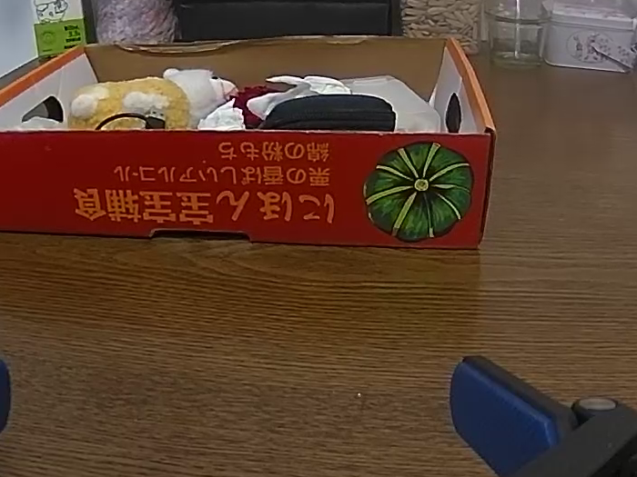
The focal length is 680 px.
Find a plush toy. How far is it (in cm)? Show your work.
Location: (163, 99)
Endpoints: (70, 104), (189, 102)
Size in the image = sqrt((189 - 70)^2 + (104 - 102)^2) = 119 px
Actual size: about 9.4 cm
Depth = focal length * actual size / size in the image = 680 * 9.4 / 119 = 53.7 cm
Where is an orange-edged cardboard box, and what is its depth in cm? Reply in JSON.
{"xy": [264, 185], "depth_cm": 37.2}
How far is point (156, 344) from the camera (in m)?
0.316
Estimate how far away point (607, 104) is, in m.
0.581
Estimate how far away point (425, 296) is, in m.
0.335
